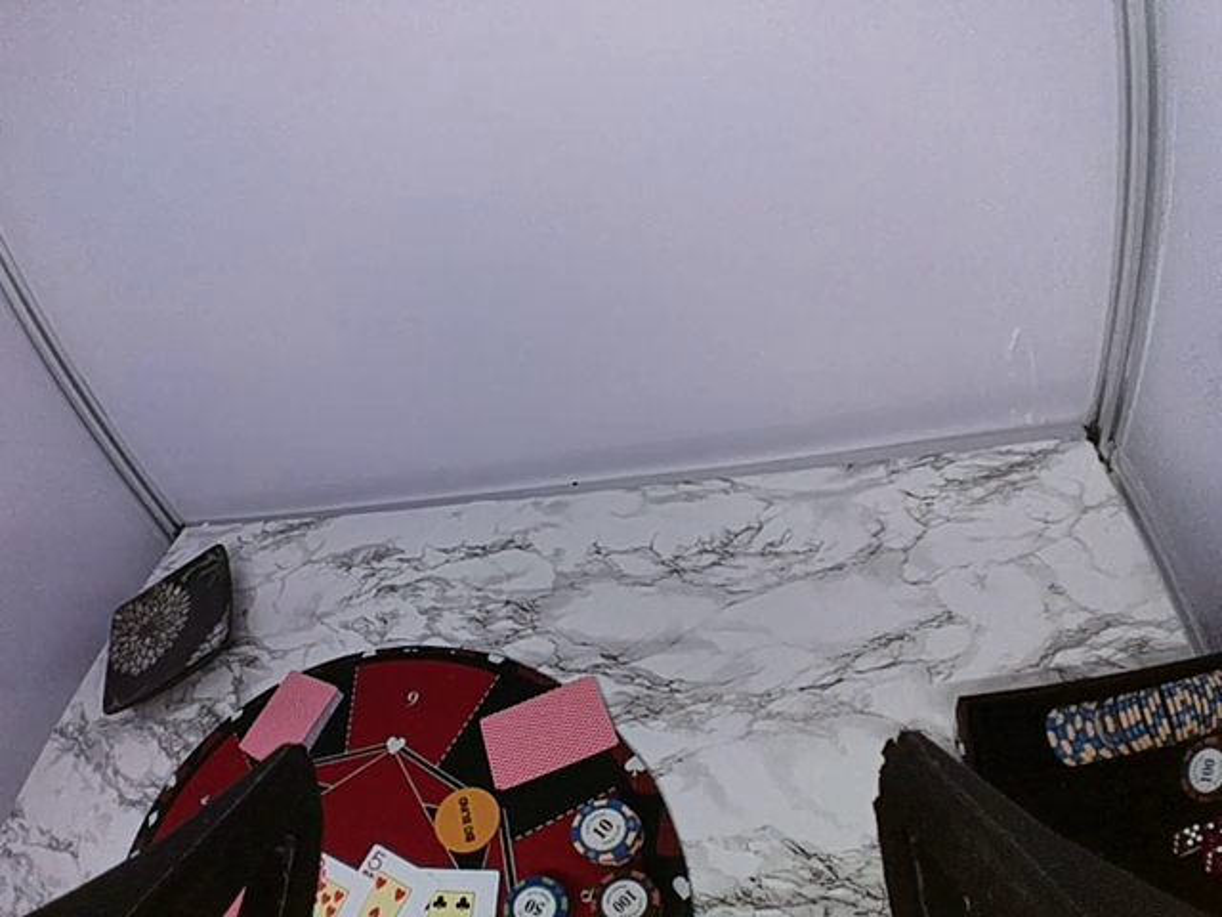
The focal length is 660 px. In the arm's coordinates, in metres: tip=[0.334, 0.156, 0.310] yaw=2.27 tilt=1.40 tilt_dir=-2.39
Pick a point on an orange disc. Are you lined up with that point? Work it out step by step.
Orange disc: at (468, 816)
Where the gripper would land if lowered straight down: below the picture
Offset right in the picture ~ -0.172 m
Offset up in the picture ~ 0.128 m
Picture right, in the arm's axes = (cos(yaw), sin(yaw)) = (cos(2.27), sin(2.27)) = (-0.644, 0.765)
Picture up, in the arm's axes = (-sin(yaw), cos(yaw)) = (-0.765, -0.644)
Move = offset right * picture right + offset up * picture up = -0.172 * (-0.644, 0.765) + 0.128 * (-0.765, -0.644) = (0.013, -0.214) m
Target = tip + move = (0.334, 0.156) + (0.013, -0.214) = (0.347, -0.058) m
Length of the move = sqrt(0.013**2 + (-0.214)**2) = 0.214 m
Lined up (within 0.02 m)? 0.214 >= 0.02, so no
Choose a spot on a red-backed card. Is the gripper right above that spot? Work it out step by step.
Red-backed card: at (562, 726)
Where the gripper would land if lowered straight down: below the picture
Offset right in the picture ~ -0.108 m
Offset up in the picture ~ 0.194 m
Picture right, in the arm's axes = (cos(yaw), sin(yaw)) = (cos(2.27), sin(2.27)) = (-0.644, 0.765)
Picture up, in the arm's axes = (-sin(yaw), cos(yaw)) = (-0.765, -0.644)
Move = offset right * picture right + offset up * picture up = -0.108 * (-0.644, 0.765) + 0.194 * (-0.765, -0.644) = (-0.079, -0.208) m
Target = tip + move = (0.334, 0.156) + (-0.079, -0.208) = (0.255, -0.052) m
Length of the move = sqrt((-0.079)**2 + (-0.208)**2) = 0.222 m
Lined up (within 0.02 m)? 0.222 >= 0.02, so no
